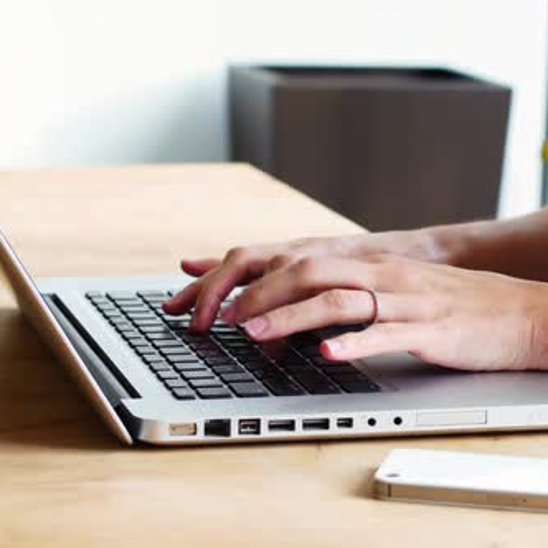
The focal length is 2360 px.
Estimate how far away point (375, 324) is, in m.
1.072
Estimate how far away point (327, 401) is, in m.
1.040
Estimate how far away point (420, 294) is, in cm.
109.6
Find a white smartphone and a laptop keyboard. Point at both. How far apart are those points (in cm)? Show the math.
White smartphone: at (505, 482), depth ≈ 96.8 cm
Laptop keyboard: at (225, 354), depth ≈ 111.1 cm
Difference across the image ≈ 13.4 cm
Depth difference = 111.1 - 96.8 = 14.3 cm
Distance = √(difference across the image² + depth difference²) = √(13.4² + 14.3²) = 19.6 cm
